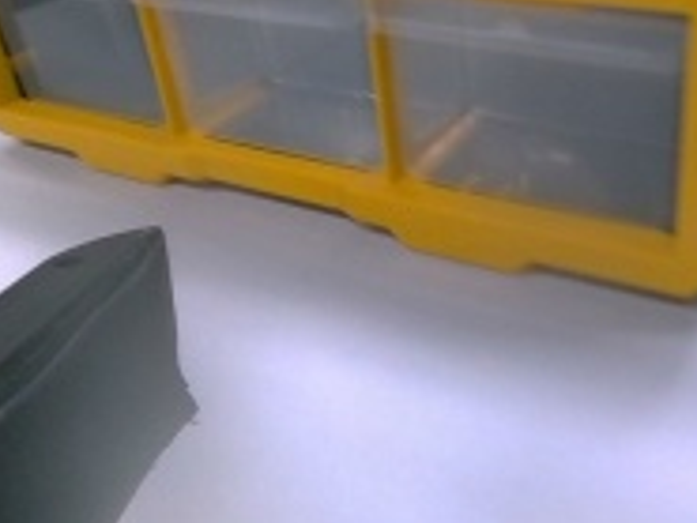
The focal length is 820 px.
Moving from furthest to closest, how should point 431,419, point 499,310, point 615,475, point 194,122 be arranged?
point 194,122, point 499,310, point 431,419, point 615,475

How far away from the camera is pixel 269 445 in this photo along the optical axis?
0.26 metres

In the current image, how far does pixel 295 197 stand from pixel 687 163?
0.19 metres

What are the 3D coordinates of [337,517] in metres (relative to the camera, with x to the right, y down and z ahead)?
(-0.002, 0.070, 0.234)

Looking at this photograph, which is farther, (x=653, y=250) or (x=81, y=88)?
(x=81, y=88)

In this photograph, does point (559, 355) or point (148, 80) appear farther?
point (148, 80)

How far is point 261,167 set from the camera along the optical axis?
0.37m

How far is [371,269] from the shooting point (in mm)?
330

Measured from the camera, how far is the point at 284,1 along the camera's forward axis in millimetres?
308

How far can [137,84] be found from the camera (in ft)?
1.33

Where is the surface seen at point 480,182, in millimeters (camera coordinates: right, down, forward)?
(52, -31, 318)

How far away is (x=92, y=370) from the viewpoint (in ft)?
0.27

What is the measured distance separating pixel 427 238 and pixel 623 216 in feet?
0.26

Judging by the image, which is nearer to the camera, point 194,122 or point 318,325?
point 318,325

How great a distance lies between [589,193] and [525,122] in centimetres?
3.6

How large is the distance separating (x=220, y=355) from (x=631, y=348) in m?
0.14

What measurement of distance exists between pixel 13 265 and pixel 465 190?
194mm

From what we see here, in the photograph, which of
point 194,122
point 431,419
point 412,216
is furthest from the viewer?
point 194,122

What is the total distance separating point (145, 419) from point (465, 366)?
0.19 meters

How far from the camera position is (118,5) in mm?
384

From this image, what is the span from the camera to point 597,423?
24.4cm

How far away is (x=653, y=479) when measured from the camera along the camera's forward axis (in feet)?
0.73

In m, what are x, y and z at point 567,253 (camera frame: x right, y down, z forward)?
(0.080, -0.003, 0.293)
